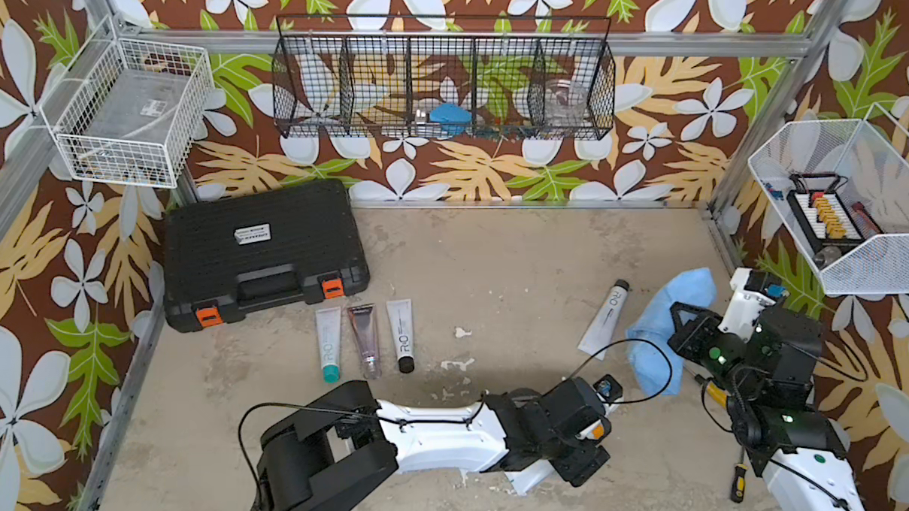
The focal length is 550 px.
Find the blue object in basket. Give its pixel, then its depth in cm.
(452, 118), 96.4 cm
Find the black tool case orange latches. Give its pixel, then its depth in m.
(231, 257), 1.059 m
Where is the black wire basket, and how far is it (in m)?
(346, 79), 0.992 m
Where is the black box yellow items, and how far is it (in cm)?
(816, 199), 86.3 cm
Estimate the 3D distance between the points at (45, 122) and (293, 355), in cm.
52.0
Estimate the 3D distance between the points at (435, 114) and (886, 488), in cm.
90.2
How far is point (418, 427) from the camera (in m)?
0.54
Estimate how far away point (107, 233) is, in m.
0.94
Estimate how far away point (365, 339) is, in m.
1.01
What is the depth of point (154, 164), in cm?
79.7
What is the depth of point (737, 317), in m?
0.70
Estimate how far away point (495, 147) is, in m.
1.16
